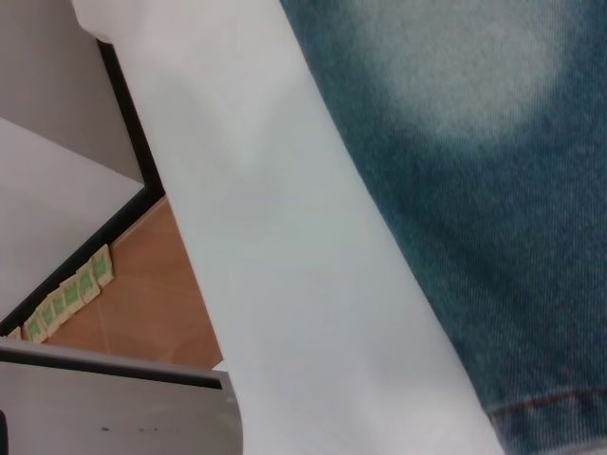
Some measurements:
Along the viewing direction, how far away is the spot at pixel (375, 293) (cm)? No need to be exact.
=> 25 cm
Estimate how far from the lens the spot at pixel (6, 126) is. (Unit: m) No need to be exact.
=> 1.25 m
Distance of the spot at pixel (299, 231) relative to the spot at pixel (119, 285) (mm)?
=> 1364 mm
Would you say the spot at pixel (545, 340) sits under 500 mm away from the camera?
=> Yes
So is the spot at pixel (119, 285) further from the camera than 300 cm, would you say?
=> No
